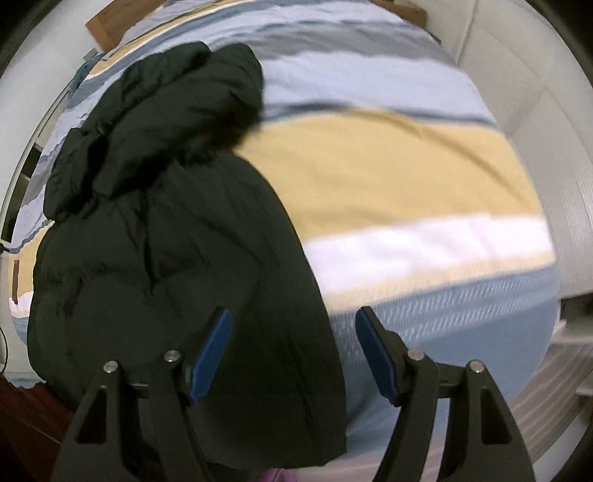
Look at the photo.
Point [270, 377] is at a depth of 15.7cm.
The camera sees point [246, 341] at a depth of 17.0cm.
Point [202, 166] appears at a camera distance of 22.7cm.
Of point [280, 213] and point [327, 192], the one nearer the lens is point [280, 213].
